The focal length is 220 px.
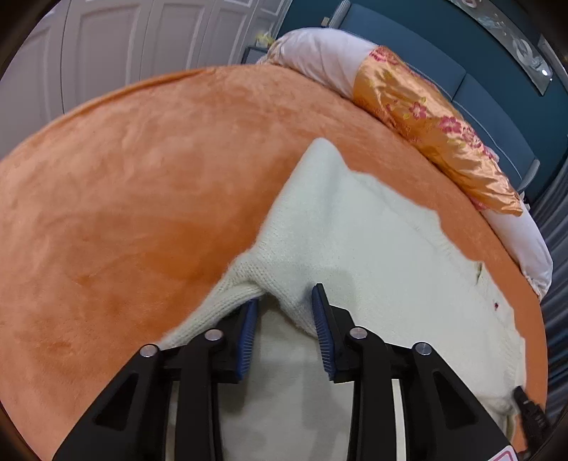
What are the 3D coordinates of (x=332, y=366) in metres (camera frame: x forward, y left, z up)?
(0.067, -0.016, -0.045)

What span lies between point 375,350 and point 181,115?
0.284 m

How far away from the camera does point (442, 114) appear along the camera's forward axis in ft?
1.515

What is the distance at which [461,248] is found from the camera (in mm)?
284

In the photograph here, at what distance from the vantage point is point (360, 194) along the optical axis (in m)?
0.206

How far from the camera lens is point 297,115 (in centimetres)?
32.4

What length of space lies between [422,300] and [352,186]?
128mm

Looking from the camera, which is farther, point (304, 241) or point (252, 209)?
point (252, 209)

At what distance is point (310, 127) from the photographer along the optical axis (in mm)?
311

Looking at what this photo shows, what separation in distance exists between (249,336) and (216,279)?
5.1 centimetres

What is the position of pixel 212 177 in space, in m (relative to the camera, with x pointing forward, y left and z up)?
(0.171, 0.061, 0.050)

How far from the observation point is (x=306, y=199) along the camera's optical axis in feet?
0.507

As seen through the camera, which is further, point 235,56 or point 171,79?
point 235,56

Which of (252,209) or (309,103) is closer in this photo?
(252,209)

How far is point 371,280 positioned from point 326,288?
42mm

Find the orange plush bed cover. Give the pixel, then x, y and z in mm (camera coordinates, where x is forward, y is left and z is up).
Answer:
[142, 184], at (140, 111, 41)

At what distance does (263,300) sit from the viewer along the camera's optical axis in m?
0.116

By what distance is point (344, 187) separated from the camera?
199 mm
